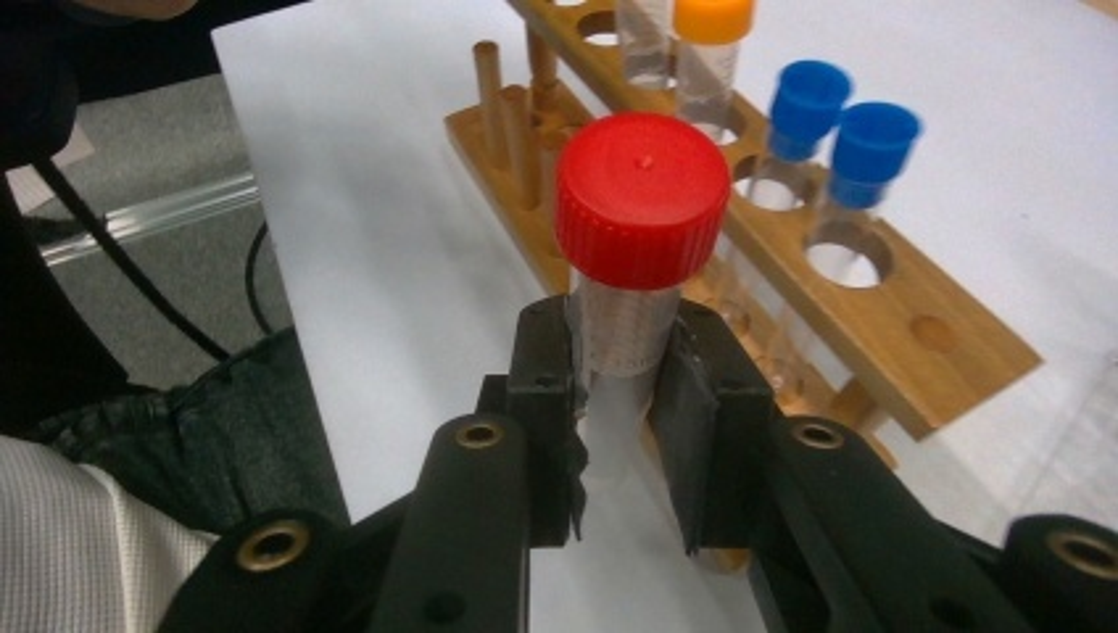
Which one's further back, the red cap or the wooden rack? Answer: the wooden rack
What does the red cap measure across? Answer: 1.6 centimetres
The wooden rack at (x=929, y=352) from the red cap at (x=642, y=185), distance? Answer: 11.1 centimetres
